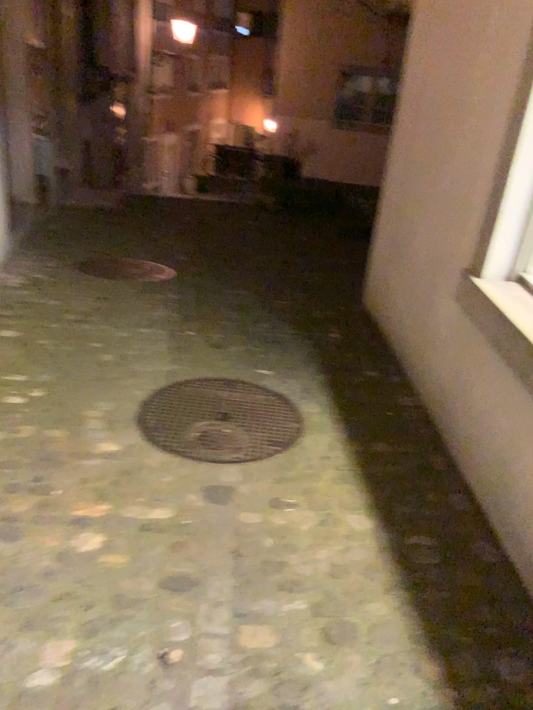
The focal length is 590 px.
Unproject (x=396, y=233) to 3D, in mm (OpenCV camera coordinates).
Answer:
(687, -598, 3076)

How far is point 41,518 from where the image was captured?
180cm

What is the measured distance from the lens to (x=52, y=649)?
1.39 meters

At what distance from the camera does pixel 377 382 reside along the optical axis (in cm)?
298

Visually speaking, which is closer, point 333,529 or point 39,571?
point 39,571

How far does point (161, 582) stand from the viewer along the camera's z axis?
5.33 ft

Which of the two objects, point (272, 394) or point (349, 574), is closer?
point (349, 574)

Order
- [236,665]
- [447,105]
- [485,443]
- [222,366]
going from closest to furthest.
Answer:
[236,665]
[485,443]
[447,105]
[222,366]

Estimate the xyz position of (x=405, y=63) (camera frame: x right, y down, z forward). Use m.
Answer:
(0.75, -1.53, 3.17)

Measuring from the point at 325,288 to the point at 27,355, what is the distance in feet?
7.96

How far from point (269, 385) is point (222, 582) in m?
1.30

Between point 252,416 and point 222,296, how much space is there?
5.45 ft

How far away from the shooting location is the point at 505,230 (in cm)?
189

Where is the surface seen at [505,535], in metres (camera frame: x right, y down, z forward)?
(0.72, 0.57, 1.77)

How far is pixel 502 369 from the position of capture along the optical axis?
1.80m

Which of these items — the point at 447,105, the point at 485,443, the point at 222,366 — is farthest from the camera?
the point at 222,366

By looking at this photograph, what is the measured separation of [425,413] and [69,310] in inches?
83.3

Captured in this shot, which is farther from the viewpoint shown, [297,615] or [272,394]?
[272,394]

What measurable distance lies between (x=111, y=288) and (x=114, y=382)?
4.65ft

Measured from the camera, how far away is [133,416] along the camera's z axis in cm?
244

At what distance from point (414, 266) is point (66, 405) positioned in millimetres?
1678

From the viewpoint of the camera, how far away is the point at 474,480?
1976 mm

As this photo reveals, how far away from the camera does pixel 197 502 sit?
198cm
